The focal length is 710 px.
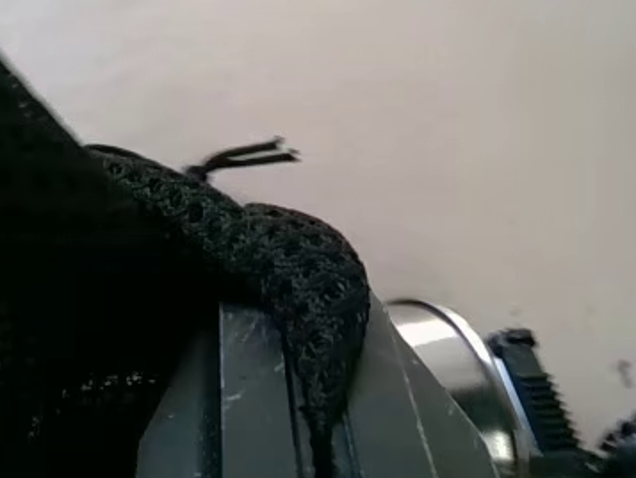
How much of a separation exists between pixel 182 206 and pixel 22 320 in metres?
0.023

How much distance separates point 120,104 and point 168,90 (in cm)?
1.5

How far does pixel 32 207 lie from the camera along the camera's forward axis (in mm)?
72

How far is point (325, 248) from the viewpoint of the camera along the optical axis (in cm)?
7.9

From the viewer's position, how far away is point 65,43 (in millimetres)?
177

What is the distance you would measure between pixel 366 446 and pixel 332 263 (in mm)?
22

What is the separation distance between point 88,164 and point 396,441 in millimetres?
43

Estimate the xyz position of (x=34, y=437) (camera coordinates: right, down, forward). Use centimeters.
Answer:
(-3.6, 2.5, 8.4)

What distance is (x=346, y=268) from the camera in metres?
0.077

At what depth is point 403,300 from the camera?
187mm

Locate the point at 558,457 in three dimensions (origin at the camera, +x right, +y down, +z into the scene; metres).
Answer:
(0.051, 0.047, 0.158)

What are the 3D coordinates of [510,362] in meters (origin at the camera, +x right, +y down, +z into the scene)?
(0.044, 0.029, 0.170)

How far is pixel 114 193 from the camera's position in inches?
3.00

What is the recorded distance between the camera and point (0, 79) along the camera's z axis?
0.230 feet

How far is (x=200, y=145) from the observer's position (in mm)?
180

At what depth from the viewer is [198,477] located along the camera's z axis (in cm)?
5.8

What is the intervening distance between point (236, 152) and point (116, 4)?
0.055 meters
